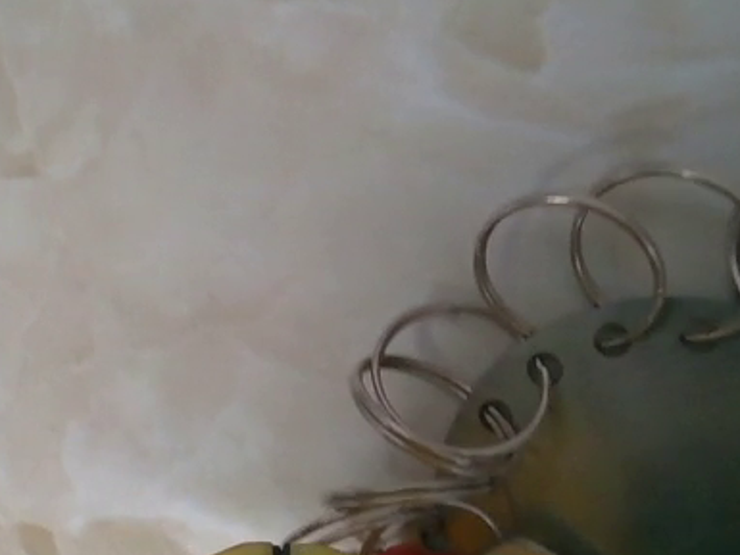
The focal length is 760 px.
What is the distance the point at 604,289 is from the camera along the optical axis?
0.331ft

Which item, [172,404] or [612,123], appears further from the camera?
[172,404]

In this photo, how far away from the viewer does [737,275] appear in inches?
3.79

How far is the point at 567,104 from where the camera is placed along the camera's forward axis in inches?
4.02

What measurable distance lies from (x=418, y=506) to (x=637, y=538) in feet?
0.094

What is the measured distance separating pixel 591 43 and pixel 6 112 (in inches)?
3.93

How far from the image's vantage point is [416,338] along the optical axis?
10.9cm

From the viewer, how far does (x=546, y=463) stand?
0.099m

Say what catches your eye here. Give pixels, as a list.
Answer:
- keyring (692,456)

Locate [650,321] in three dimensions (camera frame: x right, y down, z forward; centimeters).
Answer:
(3.4, 0.6, 9.8)

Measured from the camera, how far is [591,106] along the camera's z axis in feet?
0.332

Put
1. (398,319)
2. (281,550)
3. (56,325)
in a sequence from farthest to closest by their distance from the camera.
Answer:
(56,325) → (398,319) → (281,550)

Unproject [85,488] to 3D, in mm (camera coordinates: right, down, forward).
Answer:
(-50, 38, 128)

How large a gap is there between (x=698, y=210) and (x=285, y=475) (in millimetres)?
68

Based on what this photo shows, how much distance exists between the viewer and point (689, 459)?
92mm

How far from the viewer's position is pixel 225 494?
11.9 cm

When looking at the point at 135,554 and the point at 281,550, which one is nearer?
the point at 281,550
